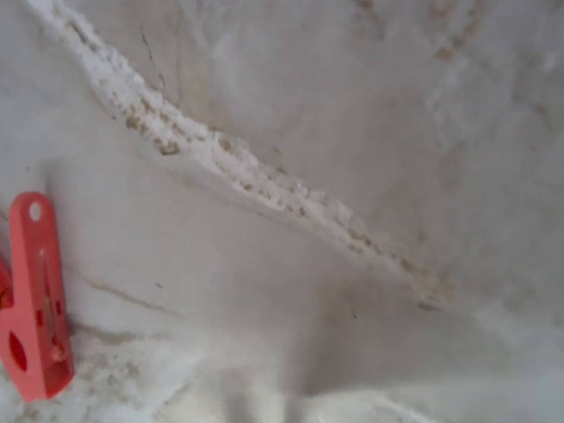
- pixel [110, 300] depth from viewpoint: 0.109 meters
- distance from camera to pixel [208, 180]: 0.101 meters
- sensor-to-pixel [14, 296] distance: 0.099 meters
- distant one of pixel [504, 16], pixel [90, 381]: pixel [90, 381]
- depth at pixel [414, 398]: 0.100 meters
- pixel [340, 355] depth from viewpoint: 0.101 meters
